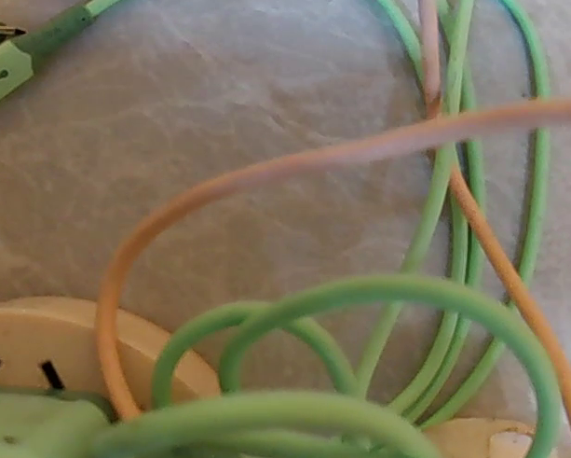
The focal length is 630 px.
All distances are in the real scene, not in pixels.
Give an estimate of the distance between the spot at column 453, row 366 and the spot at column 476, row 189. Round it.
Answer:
4 cm.
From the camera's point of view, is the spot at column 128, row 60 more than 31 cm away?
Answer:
Nope.
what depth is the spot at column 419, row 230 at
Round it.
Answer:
14 cm.
